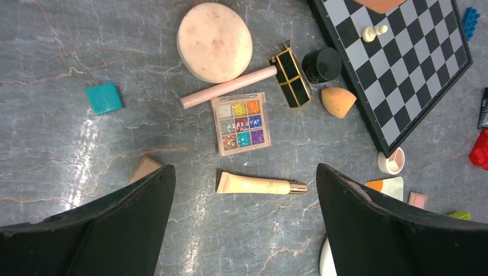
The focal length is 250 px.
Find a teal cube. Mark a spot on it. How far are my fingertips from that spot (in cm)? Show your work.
Where the fingertips would meet: at (244, 169), depth ≈ 14.9 cm
Teal cube: at (104, 98), depth ≈ 23.1 cm
Ahead = object depth − fingertip depth = 23.1 − 14.9 = 8.2 cm
Right of the fingertips ≈ -13.2 cm
Down from the fingertips ≈ -5.7 cm
Total distance = √(ahead² + right² + down²) = √(8.2² + (-13.2)² + (-5.7)²) = 16.6 cm
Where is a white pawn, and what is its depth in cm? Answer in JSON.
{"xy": [373, 33], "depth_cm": 36.1}
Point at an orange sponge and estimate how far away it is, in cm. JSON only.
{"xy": [338, 102], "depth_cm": 34.2}
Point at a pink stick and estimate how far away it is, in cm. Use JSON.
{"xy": [228, 87], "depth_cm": 29.6}
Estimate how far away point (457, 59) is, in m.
0.48
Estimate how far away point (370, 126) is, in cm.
39.5
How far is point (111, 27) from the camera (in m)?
0.25
